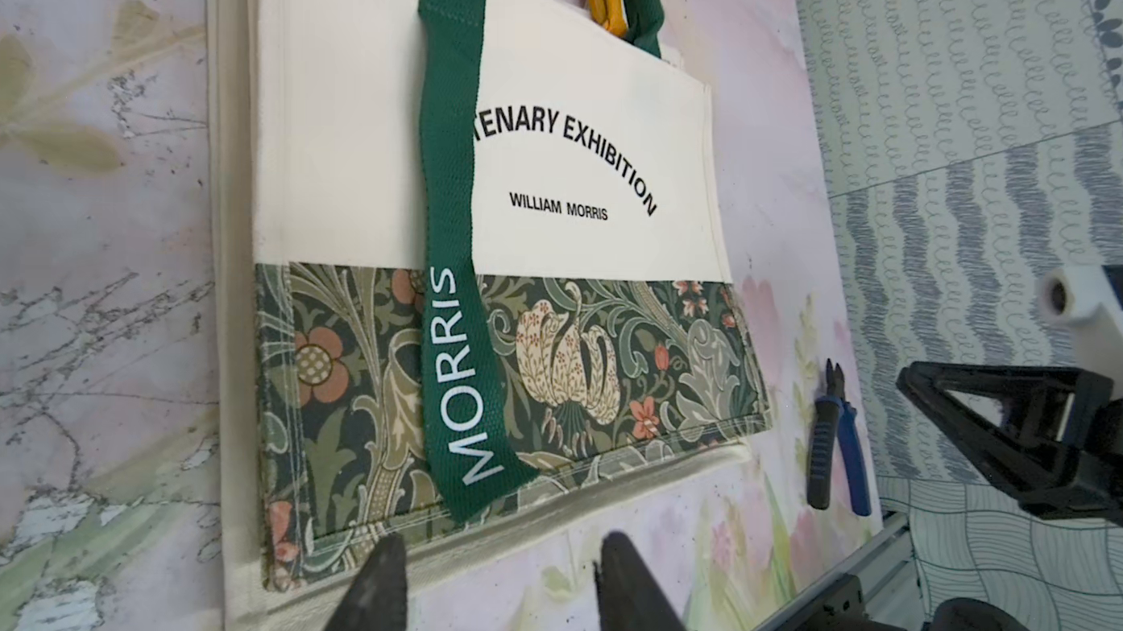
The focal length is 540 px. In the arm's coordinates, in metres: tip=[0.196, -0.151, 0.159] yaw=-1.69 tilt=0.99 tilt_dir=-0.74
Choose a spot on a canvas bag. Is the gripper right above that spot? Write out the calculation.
Canvas bag: pixel (362, 127)
Where the gripper would land: (289, 506)
Gap right in the picture ≈ 0.020 m
Gap up in the picture ≈ 0.135 m
Picture right, in the arm's axes = (cos(yaw), sin(yaw)) = (cos(-1.69), sin(-1.69)) = (-0.119, -0.993)
Picture up, in the arm's axes = (-sin(yaw), cos(yaw)) = (0.993, -0.119)
Move = gap right × picture right + gap up × picture up = 0.020 × (-0.119, -0.993) + 0.135 × (0.993, -0.119) = (0.132, -0.036) m
Target = tip + move = (0.196, -0.151) + (0.132, -0.036) = (0.328, -0.187) m
Length of the move = √(0.132² + (-0.036)²) = 0.137 m
Lined up (within 0.02 m)? 0.137 ≥ 0.02, so no
